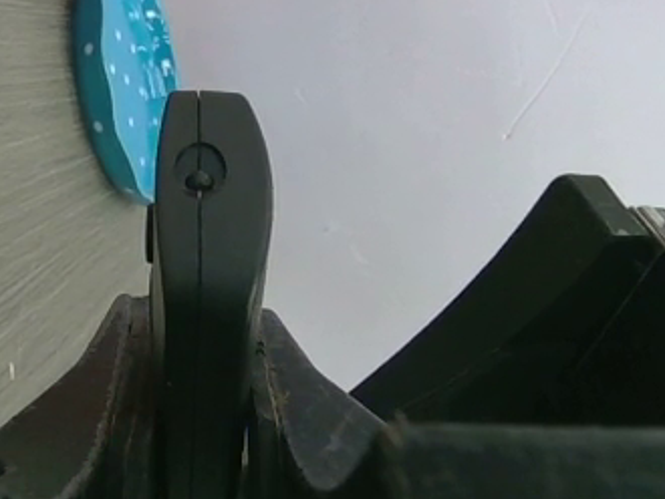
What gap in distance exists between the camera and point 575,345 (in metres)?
0.176

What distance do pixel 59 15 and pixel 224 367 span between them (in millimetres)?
442

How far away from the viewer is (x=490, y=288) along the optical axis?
0.178 metres

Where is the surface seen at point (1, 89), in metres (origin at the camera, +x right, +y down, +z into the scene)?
(-0.169, -0.082, 0.383)

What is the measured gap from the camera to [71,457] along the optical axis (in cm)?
7.3

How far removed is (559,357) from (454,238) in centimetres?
58.6

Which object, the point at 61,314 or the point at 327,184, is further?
the point at 327,184

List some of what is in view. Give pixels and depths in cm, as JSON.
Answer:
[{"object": "remote control", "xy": [208, 242], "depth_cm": 9.0}]

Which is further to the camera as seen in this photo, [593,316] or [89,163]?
[89,163]

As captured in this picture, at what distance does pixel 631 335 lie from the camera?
0.167 m

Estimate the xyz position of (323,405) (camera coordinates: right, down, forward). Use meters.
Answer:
(-0.001, 0.018, 0.093)

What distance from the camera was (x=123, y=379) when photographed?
0.099 metres

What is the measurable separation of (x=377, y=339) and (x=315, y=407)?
0.700m

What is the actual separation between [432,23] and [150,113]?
0.860 ft

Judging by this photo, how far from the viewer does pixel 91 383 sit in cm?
9.7

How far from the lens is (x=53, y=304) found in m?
0.420

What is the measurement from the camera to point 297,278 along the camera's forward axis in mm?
771

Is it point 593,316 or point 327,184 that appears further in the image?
point 327,184
